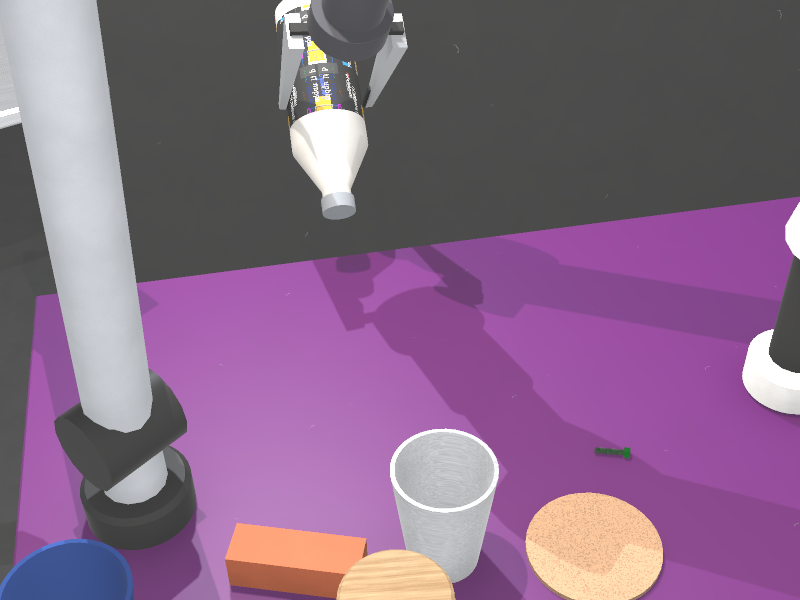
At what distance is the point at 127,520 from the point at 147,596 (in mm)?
54

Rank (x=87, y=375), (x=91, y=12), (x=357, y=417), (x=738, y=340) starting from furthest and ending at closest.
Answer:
1. (x=738, y=340)
2. (x=357, y=417)
3. (x=87, y=375)
4. (x=91, y=12)

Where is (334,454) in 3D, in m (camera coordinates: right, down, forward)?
(-0.051, 0.121, 0.885)

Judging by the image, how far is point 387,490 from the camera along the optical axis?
0.857m

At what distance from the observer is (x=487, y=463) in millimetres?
766

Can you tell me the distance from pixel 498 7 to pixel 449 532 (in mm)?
706

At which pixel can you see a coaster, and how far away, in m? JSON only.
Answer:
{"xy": [594, 548], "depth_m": 0.809}

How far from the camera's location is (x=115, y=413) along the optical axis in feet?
2.437

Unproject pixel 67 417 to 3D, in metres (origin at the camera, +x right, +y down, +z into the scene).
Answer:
(-0.222, 0.079, 0.756)

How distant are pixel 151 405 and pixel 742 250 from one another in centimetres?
58.9

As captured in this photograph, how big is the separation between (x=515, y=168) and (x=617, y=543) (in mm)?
681

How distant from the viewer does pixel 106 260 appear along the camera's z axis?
2.141 ft

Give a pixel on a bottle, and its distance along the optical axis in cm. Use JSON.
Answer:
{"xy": [325, 119], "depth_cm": 100.0}

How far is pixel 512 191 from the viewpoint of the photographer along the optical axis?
1.425m

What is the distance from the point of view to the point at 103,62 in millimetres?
582

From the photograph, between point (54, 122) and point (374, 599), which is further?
point (374, 599)

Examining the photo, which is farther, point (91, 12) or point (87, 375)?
point (87, 375)

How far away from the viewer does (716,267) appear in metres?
1.052

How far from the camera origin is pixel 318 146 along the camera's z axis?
99.9cm
